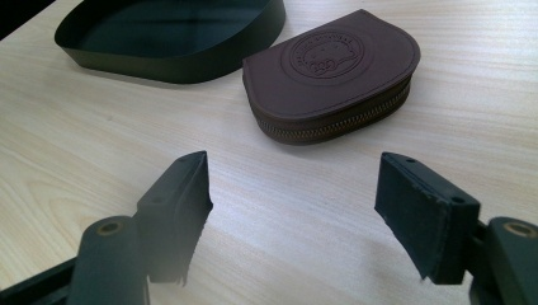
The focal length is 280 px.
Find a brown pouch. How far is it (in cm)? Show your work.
Location: (328, 81)
Edge pixels: (253, 112), (416, 45)
Span in the image = sqrt((416 - 253)**2 + (112 - 45)**2) = 176 px
Real span ~ 10.7 cm
Depth = focal length * real span / span in the image = 280 * 10.7 / 176 = 17.0 cm
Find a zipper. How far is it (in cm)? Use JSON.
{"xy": [315, 134], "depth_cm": 16.4}
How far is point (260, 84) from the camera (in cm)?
17.9
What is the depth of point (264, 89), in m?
0.176
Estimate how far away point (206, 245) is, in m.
0.157
